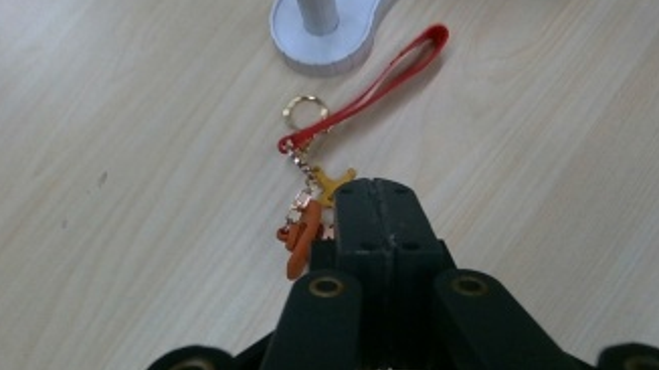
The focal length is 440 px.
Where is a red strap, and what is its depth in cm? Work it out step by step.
Pixel: (431, 39)
Endpoints: (293, 148), (448, 31)
Size in the image = sqrt((448 - 293)**2 + (148 - 31)**2) = 194 px
True size ~ 10.6 cm
Distance from the camera = focal length * true size / size in the image = 440 * 10.6 / 194 = 24.0 cm
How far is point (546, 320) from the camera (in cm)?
21.2
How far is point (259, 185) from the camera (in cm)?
24.2
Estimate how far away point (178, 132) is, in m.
0.254
